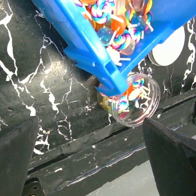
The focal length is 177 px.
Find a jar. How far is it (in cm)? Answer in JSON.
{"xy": [135, 100], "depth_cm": 30.9}
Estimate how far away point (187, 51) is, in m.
0.367
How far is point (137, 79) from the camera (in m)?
0.268
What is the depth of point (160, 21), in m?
0.257
